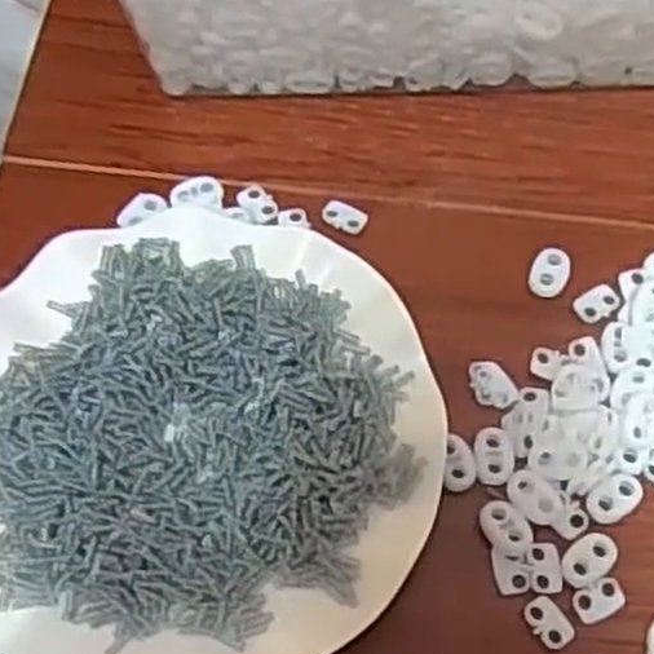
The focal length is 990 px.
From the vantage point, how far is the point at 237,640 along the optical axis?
330mm

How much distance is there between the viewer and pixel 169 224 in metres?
0.409

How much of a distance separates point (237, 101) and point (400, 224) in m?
0.100

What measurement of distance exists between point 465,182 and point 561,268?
0.205 feet

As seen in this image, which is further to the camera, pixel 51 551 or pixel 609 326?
pixel 609 326

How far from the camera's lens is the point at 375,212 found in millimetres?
431

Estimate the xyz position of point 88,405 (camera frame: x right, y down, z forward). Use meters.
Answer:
(-0.088, 0.029, 0.371)

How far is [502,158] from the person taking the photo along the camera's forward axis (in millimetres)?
451

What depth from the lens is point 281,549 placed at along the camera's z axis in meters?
0.346

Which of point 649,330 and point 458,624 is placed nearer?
point 458,624

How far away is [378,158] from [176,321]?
13.1 cm

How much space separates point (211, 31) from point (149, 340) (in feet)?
0.436

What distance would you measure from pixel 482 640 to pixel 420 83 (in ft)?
0.812

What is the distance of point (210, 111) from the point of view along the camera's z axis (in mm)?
459

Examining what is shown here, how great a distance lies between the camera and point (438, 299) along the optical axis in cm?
40.6

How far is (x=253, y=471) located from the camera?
359 mm

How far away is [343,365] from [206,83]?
6.07 inches

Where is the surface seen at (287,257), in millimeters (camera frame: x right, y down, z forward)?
(-15, -27, 396)

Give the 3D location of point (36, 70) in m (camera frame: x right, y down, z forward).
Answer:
(-0.133, -0.117, 0.471)

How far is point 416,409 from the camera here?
0.363 m

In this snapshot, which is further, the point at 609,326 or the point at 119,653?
the point at 609,326
